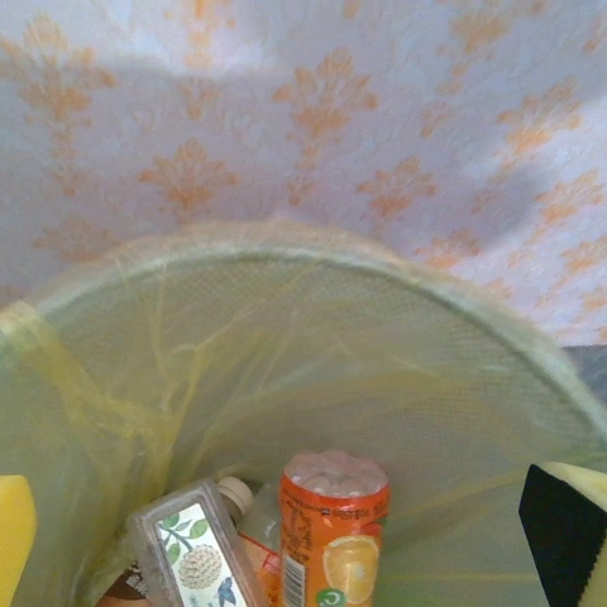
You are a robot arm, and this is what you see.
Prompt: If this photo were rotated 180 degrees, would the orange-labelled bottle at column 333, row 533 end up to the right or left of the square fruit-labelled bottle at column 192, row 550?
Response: left

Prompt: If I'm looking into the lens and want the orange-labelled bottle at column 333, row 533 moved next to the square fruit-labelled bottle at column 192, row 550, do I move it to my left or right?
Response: right

